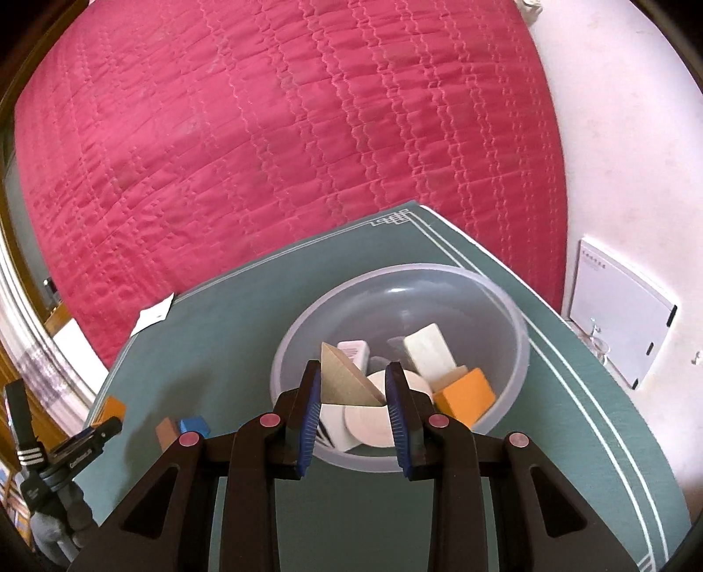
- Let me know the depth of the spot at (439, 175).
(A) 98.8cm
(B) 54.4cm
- (B) 54.4cm
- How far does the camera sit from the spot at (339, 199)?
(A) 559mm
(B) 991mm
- (A) 559mm
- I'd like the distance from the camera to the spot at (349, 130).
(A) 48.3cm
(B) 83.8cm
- (A) 48.3cm
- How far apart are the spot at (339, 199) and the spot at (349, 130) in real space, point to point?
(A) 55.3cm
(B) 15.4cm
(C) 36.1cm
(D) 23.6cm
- (B) 15.4cm
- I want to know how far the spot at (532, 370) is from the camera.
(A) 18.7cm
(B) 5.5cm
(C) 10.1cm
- (A) 18.7cm
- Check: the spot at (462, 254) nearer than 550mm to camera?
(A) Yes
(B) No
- (A) Yes
